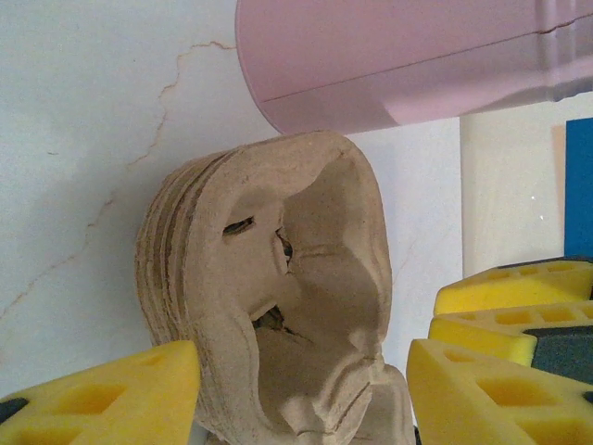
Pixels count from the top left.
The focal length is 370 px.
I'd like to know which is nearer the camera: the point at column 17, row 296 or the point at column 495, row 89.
The point at column 17, row 296 is in front.
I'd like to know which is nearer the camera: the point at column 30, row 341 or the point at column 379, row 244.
The point at column 30, row 341 is in front.
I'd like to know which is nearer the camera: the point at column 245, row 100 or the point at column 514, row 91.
The point at column 514, row 91 is in front.
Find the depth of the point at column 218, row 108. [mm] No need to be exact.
The depth is 183mm.
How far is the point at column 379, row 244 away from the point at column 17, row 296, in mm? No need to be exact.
It comes to 138mm.
